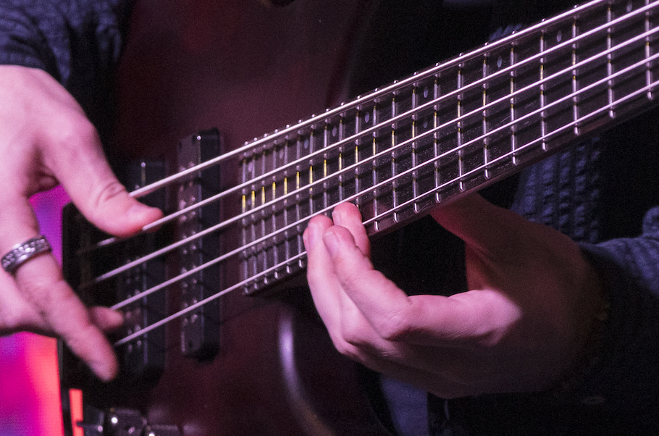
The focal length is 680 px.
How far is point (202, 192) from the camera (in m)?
0.380
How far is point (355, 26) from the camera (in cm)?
37.1
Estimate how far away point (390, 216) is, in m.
0.323
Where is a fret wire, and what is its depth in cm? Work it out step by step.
Pixel: (393, 154)
Edges: (393, 219), (395, 93)
Size in pixels = sqrt((395 - 393)**2 + (219 - 93)**2) = 126 px
Physical size ~ 6.1 cm
Distance = focal length * physical size / size in pixels = 680 * 6.1 / 126 = 32.9 cm
